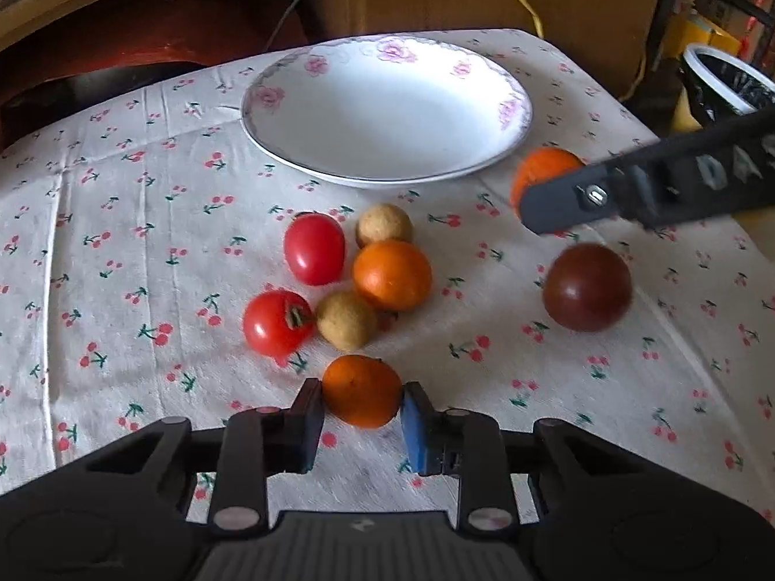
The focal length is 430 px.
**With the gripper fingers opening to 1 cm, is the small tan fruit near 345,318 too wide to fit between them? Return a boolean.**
true

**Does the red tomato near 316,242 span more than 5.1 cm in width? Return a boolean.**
false

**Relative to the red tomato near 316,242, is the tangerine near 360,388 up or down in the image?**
down

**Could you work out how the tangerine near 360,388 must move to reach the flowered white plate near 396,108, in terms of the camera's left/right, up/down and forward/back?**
right: 2.5 cm, then up: 16.2 cm, then forward: 14.2 cm

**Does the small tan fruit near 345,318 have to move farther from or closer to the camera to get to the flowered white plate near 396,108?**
farther

